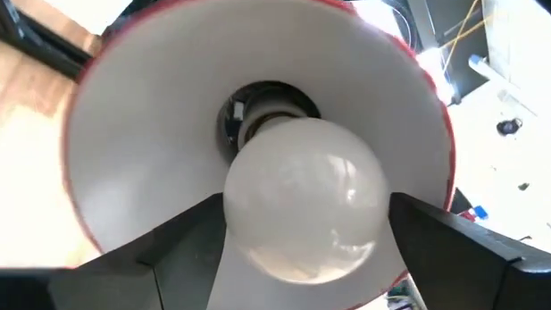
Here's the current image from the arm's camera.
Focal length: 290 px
Measured in 3D, the distance from the spot at column 272, row 255 to the spot at column 512, row 247 is 0.06 meters.
Between the spot at column 272, row 255 and the spot at column 512, row 247, the one more in the foreground is the spot at column 512, row 247.
From the viewpoint of this photo, the spot at column 321, row 253 is 0.09 meters away.
Seen from the camera, the spot at column 179, row 169 lies at a depth of 0.14 meters.
